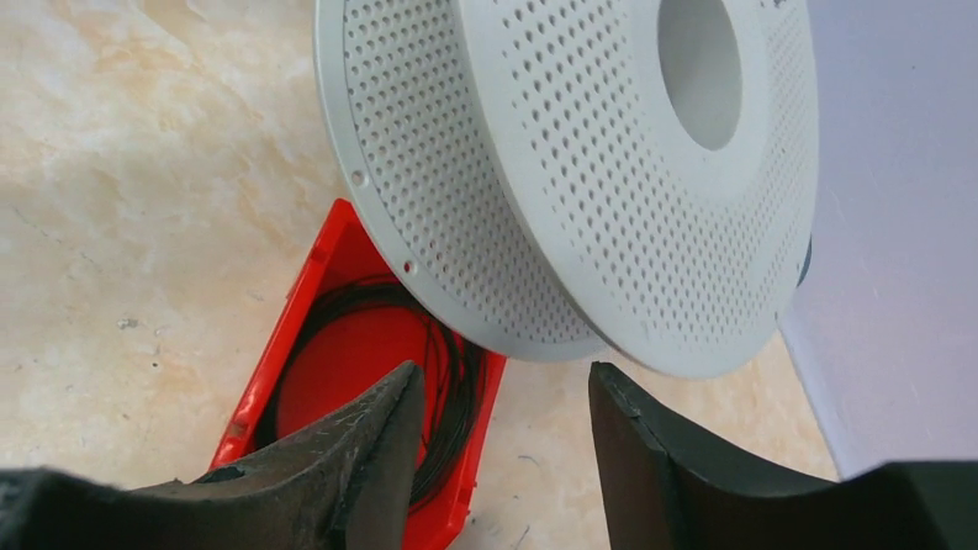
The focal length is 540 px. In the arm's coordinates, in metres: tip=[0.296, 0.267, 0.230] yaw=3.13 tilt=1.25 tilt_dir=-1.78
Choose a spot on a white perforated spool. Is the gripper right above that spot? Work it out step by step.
White perforated spool: at (429, 202)
Going straight down, the gripper lands at: (330, 429)
Error right in the picture ≈ -0.022 m (measured parallel to the ground, though from here the point appears right of the landing spot)
Error up in the picture ≈ 0.054 m
Picture right, in the arm's axes = (cos(yaw), sin(yaw)) = (cos(3.13), sin(3.13)) = (-1.000, 0.012)
Picture up, in the arm's axes = (-sin(yaw), cos(yaw)) = (-0.012, -1.000)
Move = error right × picture right + error up × picture up = -0.022 × (-1.000, 0.012) + 0.054 × (-0.012, -1.000) = (0.021, -0.054) m
New position = tip + move = (0.296, 0.267) + (0.021, -0.054) = (0.317, 0.213) m
Length of the move = √(0.021² + (-0.054)²) = 0.058 m
Lined up (within 0.02 m)? 0.058 ≥ 0.02, so no
